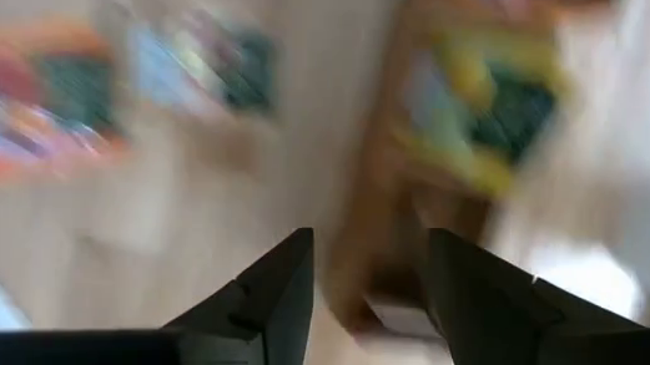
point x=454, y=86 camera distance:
8 inches
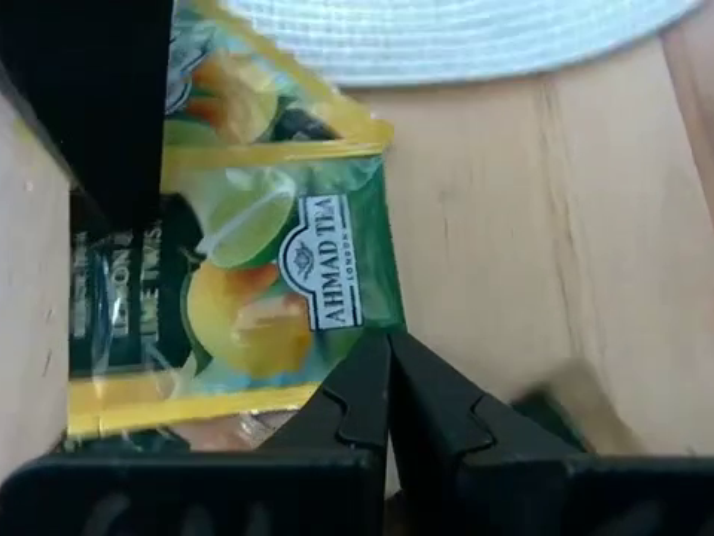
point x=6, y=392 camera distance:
4 inches
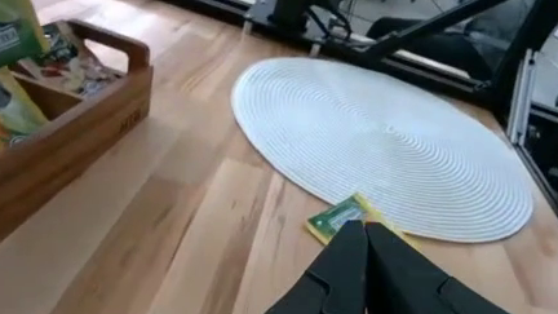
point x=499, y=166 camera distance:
19 inches
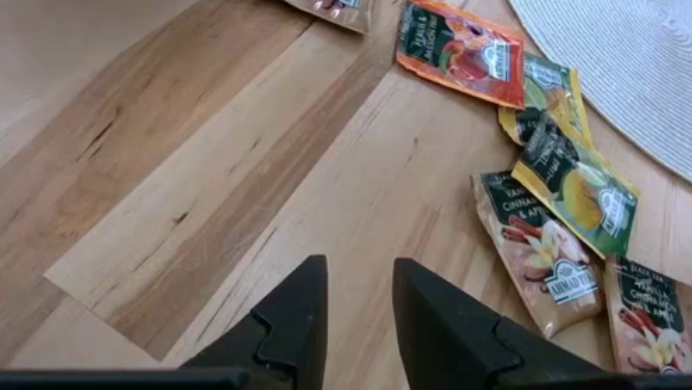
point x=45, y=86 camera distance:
6 inches
